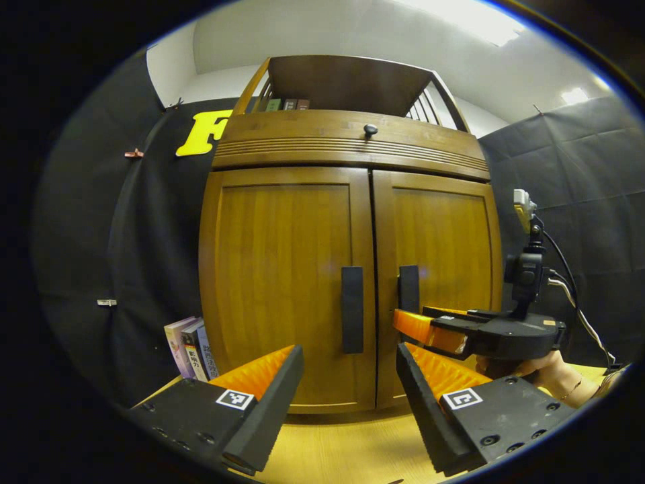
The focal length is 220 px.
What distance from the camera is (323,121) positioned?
358 mm

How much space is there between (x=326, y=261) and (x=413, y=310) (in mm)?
160

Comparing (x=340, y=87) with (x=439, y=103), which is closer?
(x=340, y=87)

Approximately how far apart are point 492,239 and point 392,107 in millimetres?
773

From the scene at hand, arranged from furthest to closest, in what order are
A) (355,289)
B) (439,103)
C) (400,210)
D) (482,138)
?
(439,103)
(482,138)
(400,210)
(355,289)

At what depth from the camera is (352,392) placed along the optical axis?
12.02 inches

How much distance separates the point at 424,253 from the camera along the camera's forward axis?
332 millimetres

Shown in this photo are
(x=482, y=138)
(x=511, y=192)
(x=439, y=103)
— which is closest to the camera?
(x=511, y=192)

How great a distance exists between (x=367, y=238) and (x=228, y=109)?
3.474ft

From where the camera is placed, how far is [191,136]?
767 mm

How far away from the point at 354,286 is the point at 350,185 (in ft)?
0.607

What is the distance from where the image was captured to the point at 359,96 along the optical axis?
67.7cm

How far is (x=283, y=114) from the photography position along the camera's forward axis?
359mm

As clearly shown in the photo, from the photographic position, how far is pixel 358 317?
0.952 ft

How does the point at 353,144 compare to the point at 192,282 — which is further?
the point at 192,282

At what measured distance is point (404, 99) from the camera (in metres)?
0.654

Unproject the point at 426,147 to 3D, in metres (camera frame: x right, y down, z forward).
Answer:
(0.201, -0.217, 0.355)

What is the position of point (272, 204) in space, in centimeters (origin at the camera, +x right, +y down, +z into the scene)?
(-8.1, -6.8, 33.5)

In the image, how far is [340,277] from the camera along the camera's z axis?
1.074 feet

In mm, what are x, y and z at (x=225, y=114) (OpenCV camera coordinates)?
(-505, -710, 813)

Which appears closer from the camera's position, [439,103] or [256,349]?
[256,349]

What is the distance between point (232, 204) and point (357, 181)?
0.211 metres

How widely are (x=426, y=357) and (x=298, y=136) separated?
40.4 cm
